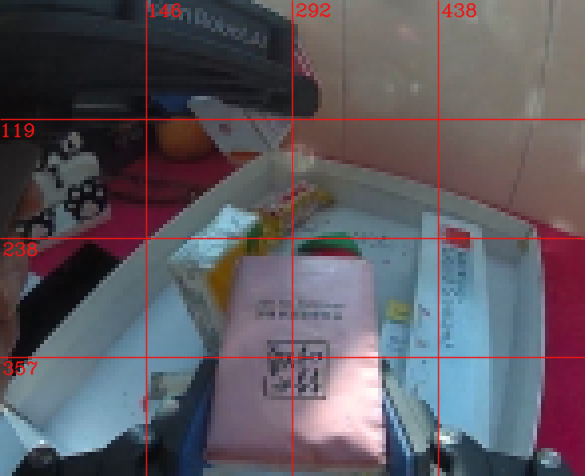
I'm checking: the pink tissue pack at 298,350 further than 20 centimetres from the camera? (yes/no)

no

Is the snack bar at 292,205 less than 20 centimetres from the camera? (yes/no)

no

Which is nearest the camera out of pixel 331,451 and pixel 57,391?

pixel 331,451

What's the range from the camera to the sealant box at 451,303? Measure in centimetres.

16.7

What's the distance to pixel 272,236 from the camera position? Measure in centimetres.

27.4

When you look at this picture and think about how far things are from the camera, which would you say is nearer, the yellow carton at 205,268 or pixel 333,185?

yellow carton at 205,268

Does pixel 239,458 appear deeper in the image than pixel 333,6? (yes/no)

no

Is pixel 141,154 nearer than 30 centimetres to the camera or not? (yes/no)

no

